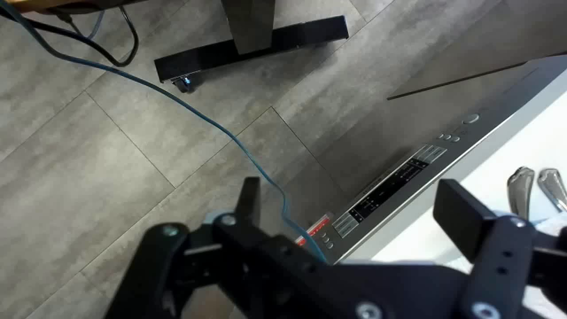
Estimate how far the point at (36, 244) lies from the point at (298, 137) in the physical scene. [metres]
=> 1.022
Is the point at (9, 294) more than 0.6 m from where the picture was taken?
=> yes
Determine whether the point at (506, 42) is positioned farther from the camera than the point at (146, 21).
=> no
camera to the point at (315, 97) distance pls
[metres]
=> 1.194
the depth at the point at (36, 244), in metres?
=> 1.171
